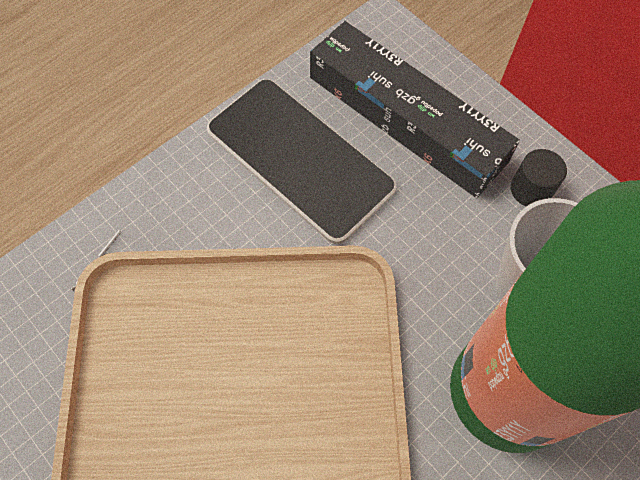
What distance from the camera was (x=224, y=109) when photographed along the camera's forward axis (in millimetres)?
574

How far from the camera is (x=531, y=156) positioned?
20.56 inches

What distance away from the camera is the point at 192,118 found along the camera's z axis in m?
1.534

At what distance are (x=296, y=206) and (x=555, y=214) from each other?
0.197 m

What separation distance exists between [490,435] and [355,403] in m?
0.095

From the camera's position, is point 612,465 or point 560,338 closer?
point 560,338

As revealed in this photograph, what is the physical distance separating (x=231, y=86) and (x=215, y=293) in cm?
114.3

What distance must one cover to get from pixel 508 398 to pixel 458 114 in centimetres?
25.3

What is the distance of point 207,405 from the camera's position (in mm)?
476

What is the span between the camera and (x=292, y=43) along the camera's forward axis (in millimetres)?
1626

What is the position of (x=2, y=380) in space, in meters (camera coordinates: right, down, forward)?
(-0.232, 0.103, 0.485)

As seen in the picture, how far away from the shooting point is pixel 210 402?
476 mm

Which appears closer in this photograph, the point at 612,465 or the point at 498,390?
the point at 498,390

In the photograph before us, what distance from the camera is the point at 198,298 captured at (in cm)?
50.9

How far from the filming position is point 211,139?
22.49 inches

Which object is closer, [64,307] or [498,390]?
[498,390]

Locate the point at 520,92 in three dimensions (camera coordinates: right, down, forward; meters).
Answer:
(0.344, -0.253, 1.139)
